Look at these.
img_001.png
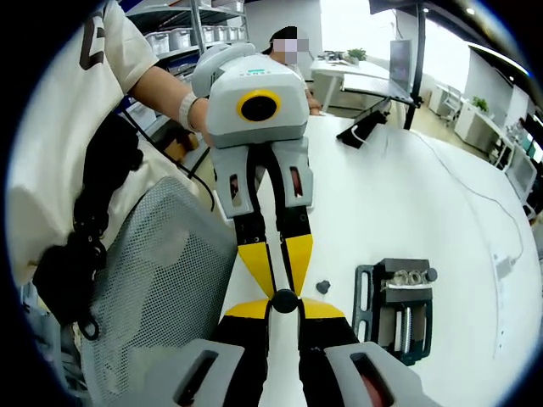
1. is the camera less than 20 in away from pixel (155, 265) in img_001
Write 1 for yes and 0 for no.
1
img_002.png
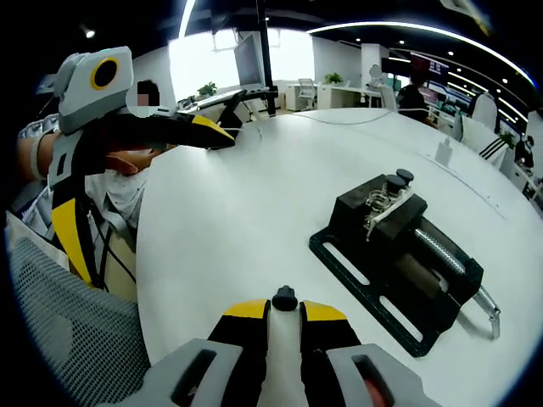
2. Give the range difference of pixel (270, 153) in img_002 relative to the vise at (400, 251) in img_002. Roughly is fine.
8 in
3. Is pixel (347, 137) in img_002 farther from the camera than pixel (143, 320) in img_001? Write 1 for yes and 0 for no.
1
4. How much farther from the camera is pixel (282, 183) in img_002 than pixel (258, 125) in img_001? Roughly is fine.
5 in
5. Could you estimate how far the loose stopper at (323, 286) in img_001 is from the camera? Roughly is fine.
9 in
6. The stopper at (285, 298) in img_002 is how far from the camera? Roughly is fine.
5 in
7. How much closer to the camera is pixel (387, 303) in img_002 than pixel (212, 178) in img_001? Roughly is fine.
57 in
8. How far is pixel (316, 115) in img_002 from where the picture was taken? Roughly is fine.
22 in
